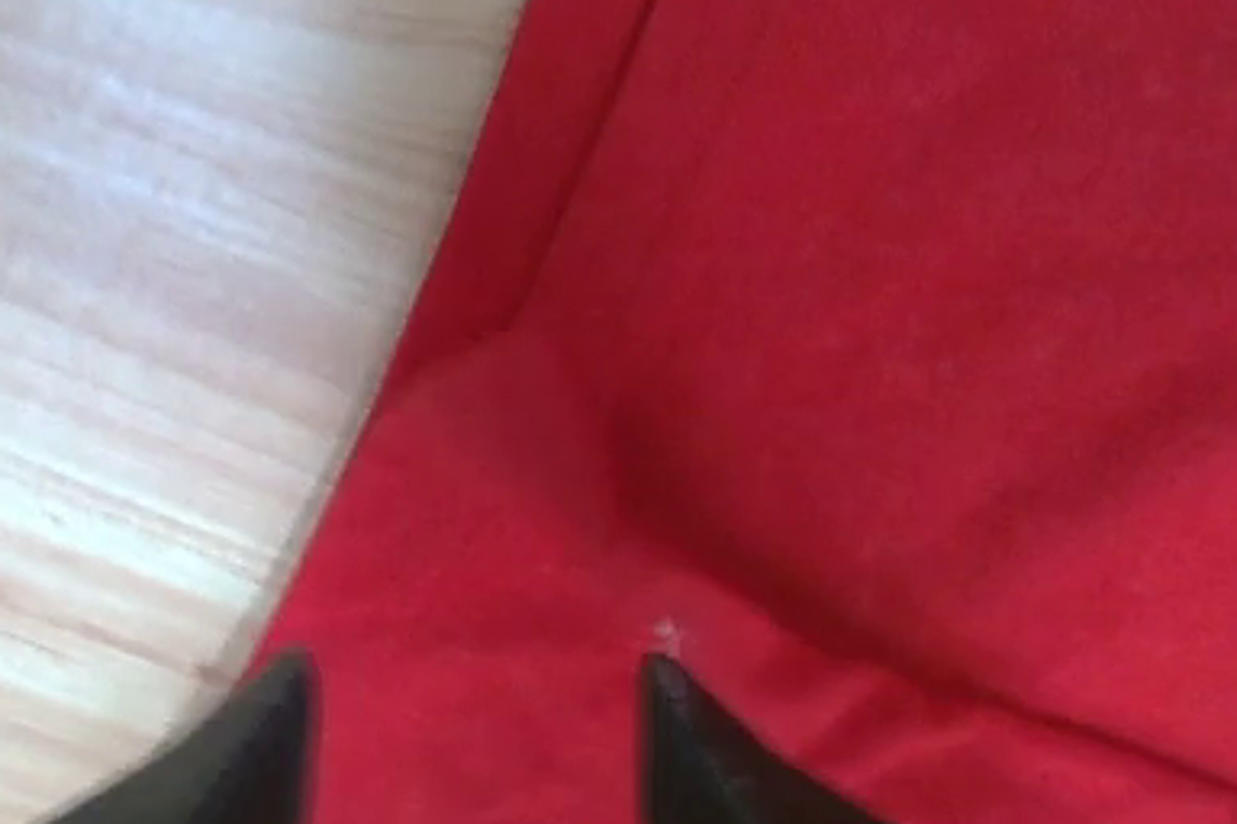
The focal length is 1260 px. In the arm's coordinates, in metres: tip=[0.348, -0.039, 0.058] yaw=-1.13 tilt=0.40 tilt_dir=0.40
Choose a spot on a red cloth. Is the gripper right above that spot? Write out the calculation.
Red cloth: pixel (951, 326)
Spot straight below the gripper: (471, 517)
Error right in the picture: about 0.069 m
Error up in the picture: about 0.031 m
Picture right, in the arm's axes = (cos(yaw), sin(yaw)) = (cos(-1.13), sin(-1.13)) = (0.427, -0.904)
Picture up, in the arm's axes = (-sin(yaw), cos(yaw)) = (0.904, 0.427)
Move = error right * picture right + error up * picture up = 0.069 * (0.427, -0.904) + 0.031 * (0.904, 0.427) = (0.057, -0.049) m
Target = tip + move = (0.348, -0.039) + (0.057, -0.049) = (0.405, -0.088) m
Length of the move = sqrt(0.057^2 + (-0.049)^2) = 0.075 m
Lined up (within 0.02 m)? 0.075 >= 0.02, so no
